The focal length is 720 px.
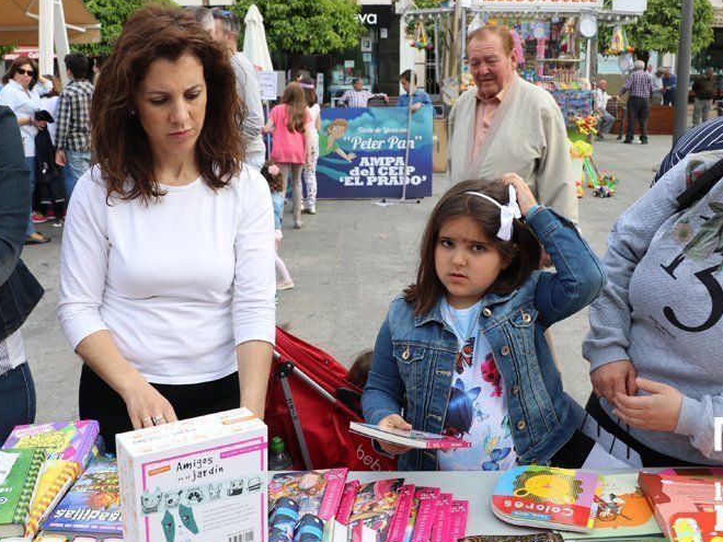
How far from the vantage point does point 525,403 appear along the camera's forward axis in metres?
1.90

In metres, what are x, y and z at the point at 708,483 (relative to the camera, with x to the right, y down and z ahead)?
(0.81, 0.50, 1.67)

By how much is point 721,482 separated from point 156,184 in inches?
60.5

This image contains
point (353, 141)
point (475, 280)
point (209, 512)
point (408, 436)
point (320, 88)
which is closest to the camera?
point (209, 512)

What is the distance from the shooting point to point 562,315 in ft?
6.41

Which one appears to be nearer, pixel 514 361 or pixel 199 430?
pixel 199 430

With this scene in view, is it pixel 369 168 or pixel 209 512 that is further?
pixel 369 168

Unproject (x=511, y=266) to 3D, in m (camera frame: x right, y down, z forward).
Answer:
(0.43, -0.01, 2.06)

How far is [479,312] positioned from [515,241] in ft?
0.79

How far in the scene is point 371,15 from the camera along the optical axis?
115 ft

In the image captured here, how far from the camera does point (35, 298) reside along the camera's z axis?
202cm

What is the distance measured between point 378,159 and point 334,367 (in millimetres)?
7791

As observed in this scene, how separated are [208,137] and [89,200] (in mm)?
338

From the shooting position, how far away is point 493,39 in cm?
350

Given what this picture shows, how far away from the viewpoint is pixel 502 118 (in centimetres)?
353

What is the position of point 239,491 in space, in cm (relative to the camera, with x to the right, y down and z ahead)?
(-19, 34, 110)

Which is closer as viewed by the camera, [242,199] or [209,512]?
[209,512]

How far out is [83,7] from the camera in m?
10.5

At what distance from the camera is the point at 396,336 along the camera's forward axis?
1986 millimetres

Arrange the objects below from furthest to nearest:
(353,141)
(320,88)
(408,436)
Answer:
(320,88) → (353,141) → (408,436)

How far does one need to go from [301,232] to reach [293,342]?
19.1ft

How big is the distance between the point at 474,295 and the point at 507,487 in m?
0.56

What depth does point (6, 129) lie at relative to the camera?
1.86m
